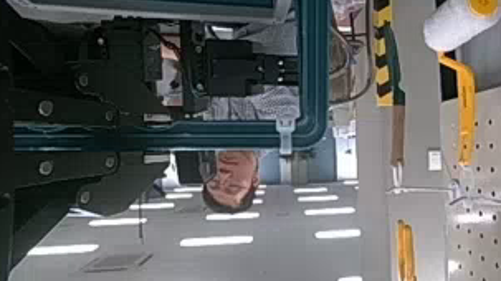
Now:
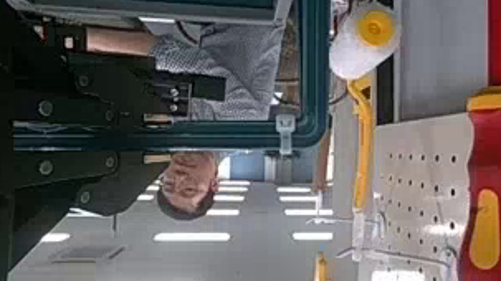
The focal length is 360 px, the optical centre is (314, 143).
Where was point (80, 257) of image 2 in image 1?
[110, 265]
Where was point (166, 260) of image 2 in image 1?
[194, 264]
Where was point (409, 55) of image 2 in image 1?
hidden
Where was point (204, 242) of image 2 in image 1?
[229, 244]
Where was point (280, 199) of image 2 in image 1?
[298, 200]
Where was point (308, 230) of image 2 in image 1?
[331, 228]
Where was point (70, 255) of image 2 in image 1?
[101, 264]
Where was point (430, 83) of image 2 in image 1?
[500, 55]
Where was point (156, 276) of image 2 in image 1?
[185, 280]
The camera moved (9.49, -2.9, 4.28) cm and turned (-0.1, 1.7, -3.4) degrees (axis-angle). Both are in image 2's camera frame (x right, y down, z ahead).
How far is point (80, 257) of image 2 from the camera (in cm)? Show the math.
In image 1: (110, 265)
Lens distortion: small
Corrected for the turn = (110, 265) rotated by (0.1, -1.7, 3.4) degrees = (89, 254)
Shift in x = 89 − 80 = 9 px, too small to triangulate
Estimated depth ≈ 448.3 cm
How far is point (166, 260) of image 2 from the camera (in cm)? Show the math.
In image 1: (194, 264)
Lens distortion: small
Corrected for the turn = (194, 264) rotated by (0.1, -1.7, 3.4) degrees = (175, 257)
Shift in x = 175 − 166 = 9 px, too small to triangulate
Estimated depth ≈ 436.7 cm
